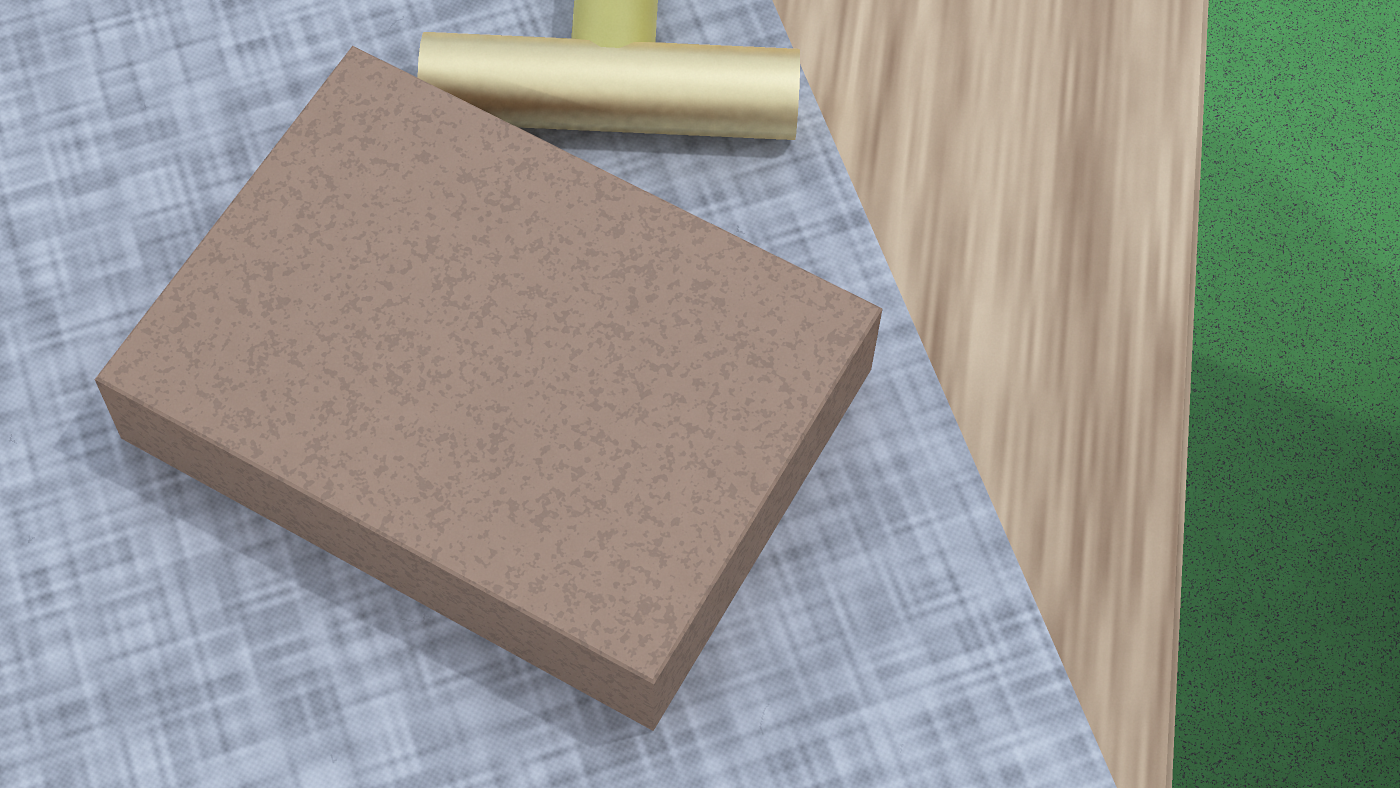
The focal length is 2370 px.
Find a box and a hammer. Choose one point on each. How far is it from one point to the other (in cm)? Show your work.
Box: at (496, 380), depth ≈ 62.5 cm
Hammer: at (619, 78), depth ≈ 68.4 cm
Gap in the image plane ≈ 9.2 cm
Depth gap = 68.4 - 62.5 = 5.9 cm
Total distance = √(gap in the image plane² + depth gap²) = √(9.2² + 5.9²) = 10.9 cm
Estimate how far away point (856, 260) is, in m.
0.687
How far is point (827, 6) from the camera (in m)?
0.729
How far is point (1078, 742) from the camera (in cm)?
62.2
